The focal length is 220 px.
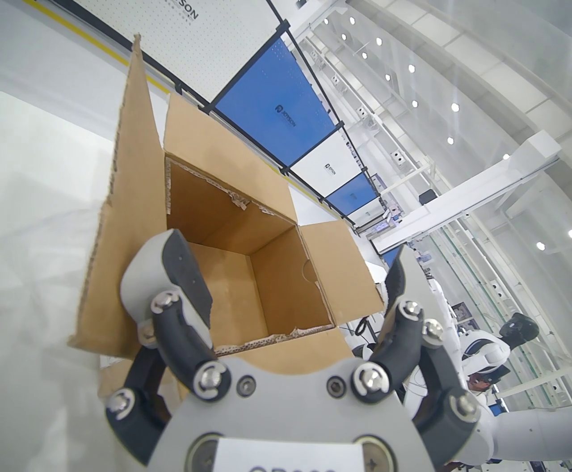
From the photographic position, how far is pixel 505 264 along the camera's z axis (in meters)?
5.557

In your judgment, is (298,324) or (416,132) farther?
(416,132)

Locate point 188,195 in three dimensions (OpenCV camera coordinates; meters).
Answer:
(-0.150, -0.059, 0.309)

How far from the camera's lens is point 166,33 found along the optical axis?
1579 mm

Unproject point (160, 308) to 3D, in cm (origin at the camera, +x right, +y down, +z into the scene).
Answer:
(-4.7, 2.6, 7.6)

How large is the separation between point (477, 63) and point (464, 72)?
301 mm

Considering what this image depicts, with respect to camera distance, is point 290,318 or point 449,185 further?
point 449,185

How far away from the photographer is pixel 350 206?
5021 millimetres

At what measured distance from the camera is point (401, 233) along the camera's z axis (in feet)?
19.376

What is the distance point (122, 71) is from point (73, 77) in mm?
477

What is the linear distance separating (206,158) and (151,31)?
7.096ft

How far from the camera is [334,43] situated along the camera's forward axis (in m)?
6.468

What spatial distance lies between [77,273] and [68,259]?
21mm

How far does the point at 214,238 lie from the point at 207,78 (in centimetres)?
227.2

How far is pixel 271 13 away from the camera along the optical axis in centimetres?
169.1

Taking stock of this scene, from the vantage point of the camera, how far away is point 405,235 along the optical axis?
5857 mm

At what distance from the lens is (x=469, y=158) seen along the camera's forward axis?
5.470 m

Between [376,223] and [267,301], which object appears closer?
[267,301]

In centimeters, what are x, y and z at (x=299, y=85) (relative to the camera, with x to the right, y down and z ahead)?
(9.3, -167.4, 231.6)

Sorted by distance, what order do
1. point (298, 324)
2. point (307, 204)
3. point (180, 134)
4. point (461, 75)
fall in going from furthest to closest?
point (461, 75) > point (307, 204) > point (298, 324) > point (180, 134)

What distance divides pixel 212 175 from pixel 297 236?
236 millimetres

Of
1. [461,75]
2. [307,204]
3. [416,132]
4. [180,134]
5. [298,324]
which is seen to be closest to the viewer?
[180,134]

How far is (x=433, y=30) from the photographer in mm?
4656
